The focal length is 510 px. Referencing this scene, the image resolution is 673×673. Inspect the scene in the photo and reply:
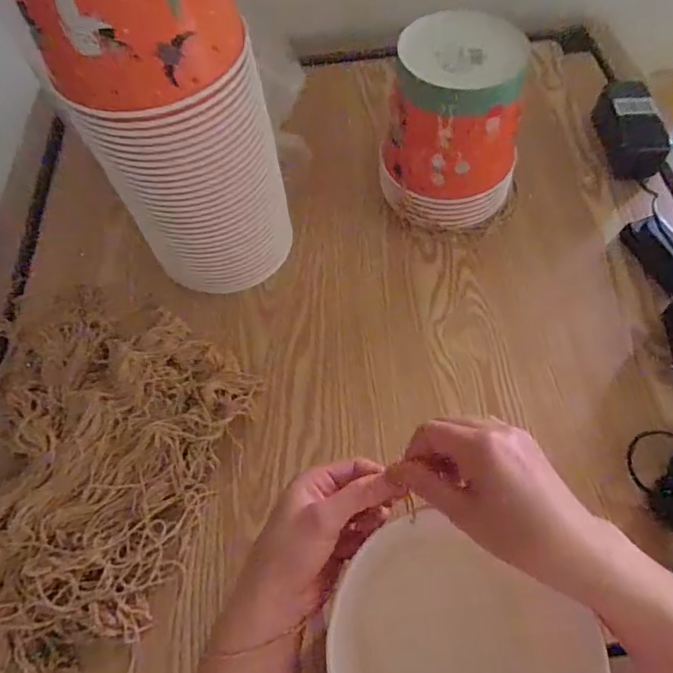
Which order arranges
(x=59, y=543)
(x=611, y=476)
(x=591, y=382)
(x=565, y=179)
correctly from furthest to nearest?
1. (x=565, y=179)
2. (x=591, y=382)
3. (x=611, y=476)
4. (x=59, y=543)

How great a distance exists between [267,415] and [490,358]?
240mm

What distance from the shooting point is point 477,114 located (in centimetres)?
50.6

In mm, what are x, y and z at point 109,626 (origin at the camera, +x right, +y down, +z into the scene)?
(-184, 236, 425)

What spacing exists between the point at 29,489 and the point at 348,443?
27.9 cm

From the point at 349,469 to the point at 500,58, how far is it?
1.404ft

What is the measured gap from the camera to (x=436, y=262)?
60.1 cm

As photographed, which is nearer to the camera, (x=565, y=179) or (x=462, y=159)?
(x=462, y=159)

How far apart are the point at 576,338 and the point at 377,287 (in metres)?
0.225

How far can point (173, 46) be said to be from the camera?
0.362m

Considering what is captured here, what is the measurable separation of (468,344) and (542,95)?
0.430m

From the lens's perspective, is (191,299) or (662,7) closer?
(191,299)

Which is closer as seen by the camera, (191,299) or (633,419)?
(633,419)

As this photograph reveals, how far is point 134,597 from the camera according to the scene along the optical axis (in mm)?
438

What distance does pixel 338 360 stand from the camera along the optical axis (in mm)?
551

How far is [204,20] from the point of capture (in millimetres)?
372

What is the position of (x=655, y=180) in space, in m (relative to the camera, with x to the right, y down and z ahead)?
(0.409, -0.200, 0.643)

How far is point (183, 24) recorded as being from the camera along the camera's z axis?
35.6 cm

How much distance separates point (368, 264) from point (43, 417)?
37.0cm

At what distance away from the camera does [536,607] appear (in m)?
0.398

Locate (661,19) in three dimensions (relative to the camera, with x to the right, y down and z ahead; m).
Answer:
(0.791, -0.770, 1.213)

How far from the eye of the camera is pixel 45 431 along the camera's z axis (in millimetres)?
463

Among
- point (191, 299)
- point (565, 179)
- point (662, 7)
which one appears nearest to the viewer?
point (191, 299)
